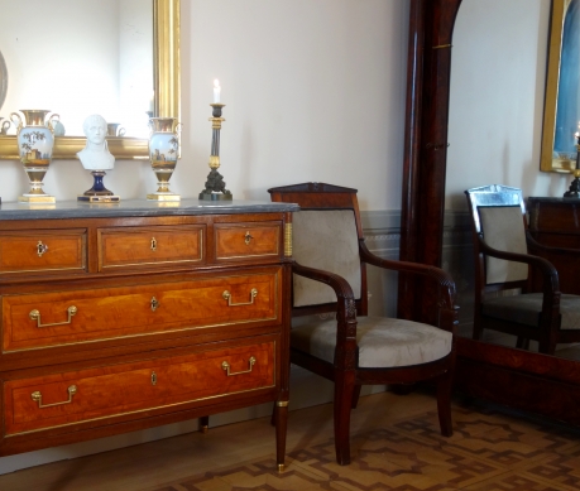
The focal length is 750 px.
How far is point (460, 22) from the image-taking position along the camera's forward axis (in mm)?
3032

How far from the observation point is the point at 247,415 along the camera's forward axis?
9.36 ft

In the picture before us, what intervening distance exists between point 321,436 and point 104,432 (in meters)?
0.95

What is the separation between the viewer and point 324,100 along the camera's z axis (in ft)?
9.88

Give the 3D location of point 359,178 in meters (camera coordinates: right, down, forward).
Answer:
(0.29, -0.28, 3.17)

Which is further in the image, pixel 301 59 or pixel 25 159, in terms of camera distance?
pixel 301 59

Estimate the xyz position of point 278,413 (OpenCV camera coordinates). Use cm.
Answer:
(-4, 53, 236)

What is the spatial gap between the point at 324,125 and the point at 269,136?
0.92 feet

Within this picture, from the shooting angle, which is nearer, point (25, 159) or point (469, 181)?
point (25, 159)

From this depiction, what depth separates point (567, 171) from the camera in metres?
2.73

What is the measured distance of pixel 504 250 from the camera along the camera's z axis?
9.50 ft

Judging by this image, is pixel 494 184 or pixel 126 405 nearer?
pixel 126 405

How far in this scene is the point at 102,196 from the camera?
7.20ft

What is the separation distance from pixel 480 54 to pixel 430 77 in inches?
8.7

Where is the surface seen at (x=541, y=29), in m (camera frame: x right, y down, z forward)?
(0.95, -0.81, 2.84)

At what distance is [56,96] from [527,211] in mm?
1721

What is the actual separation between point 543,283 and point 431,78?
37.7 inches

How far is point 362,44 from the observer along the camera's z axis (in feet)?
10.2

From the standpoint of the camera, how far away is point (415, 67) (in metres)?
3.07

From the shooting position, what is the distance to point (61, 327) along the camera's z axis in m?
1.89

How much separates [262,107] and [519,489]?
62.5 inches
